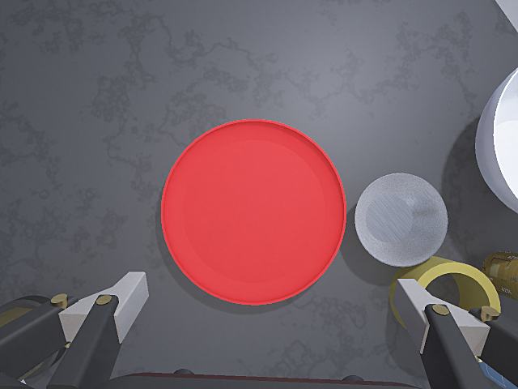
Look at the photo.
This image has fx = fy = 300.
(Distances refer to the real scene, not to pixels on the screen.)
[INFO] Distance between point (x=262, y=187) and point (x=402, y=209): 17 centimeters
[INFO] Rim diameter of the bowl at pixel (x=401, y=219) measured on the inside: 10 centimeters
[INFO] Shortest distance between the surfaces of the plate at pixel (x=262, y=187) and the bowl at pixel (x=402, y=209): 1 centimeter
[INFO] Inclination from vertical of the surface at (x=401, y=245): 44 degrees
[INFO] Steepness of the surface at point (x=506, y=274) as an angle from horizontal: 90 degrees
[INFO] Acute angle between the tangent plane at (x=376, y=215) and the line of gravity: 90 degrees
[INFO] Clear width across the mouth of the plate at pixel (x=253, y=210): 21 centimeters
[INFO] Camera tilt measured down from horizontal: 87 degrees
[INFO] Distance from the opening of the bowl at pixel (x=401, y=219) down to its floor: 3 centimeters
